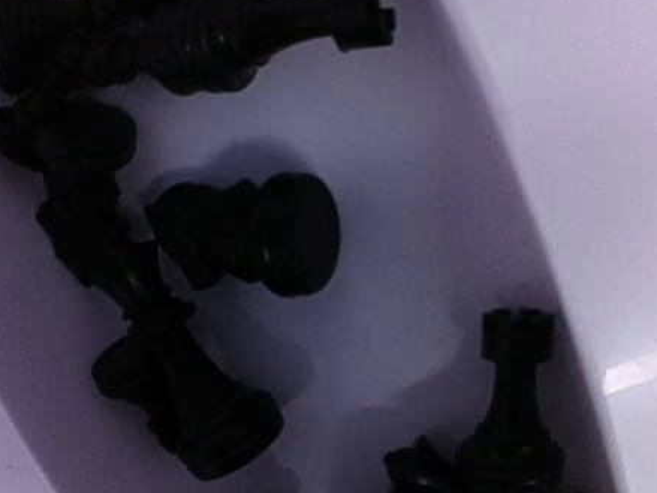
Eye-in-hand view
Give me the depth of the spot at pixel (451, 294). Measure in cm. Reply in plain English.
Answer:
The range from the camera to the spot at pixel (451, 294) is 8.1cm.
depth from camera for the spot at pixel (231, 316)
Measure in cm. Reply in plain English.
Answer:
The distance from the camera to the spot at pixel (231, 316) comes out to 9.0cm.
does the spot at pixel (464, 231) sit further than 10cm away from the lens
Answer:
nope
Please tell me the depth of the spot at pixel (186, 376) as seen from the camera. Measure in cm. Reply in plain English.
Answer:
From the viewpoint of this photo, the spot at pixel (186, 376) is 8.4cm away.
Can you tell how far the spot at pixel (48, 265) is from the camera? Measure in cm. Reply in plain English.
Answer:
The distance from the camera to the spot at pixel (48, 265) comes out to 9.0cm.
